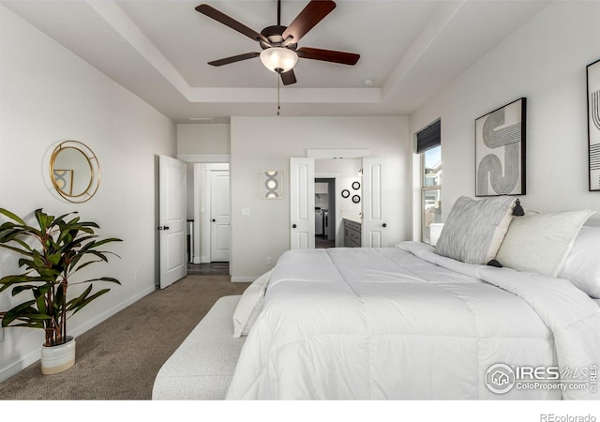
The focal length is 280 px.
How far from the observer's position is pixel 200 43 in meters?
2.86

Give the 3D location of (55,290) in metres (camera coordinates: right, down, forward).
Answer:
(-2.13, 0.69, 2.48)

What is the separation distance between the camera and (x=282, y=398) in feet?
3.77

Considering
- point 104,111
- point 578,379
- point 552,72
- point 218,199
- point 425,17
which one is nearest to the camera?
point 578,379

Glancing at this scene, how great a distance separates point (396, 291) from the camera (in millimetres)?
1413

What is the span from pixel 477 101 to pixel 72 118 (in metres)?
3.87

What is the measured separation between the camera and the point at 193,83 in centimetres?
379

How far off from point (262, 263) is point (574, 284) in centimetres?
377

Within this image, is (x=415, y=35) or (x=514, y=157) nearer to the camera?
(x=514, y=157)

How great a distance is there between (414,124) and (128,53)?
12.4ft

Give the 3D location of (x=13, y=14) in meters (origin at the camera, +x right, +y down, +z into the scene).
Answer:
(-2.09, -1.44, 2.08)

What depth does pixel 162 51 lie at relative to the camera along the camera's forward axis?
9.81 feet

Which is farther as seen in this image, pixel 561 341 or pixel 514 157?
pixel 514 157

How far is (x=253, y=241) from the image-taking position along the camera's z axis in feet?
15.1

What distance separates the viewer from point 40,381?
196 centimetres

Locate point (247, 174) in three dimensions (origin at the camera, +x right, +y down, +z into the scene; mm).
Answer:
(-838, -581, 4590)

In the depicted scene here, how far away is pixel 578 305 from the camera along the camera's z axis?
4.00 ft

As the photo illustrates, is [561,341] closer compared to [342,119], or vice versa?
[561,341]

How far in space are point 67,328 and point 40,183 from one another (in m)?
1.32

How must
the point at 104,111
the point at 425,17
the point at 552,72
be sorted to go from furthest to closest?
the point at 104,111, the point at 425,17, the point at 552,72

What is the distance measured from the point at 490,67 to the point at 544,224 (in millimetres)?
1802

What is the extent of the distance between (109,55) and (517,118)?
3.62 m

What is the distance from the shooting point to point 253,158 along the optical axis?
15.0 feet
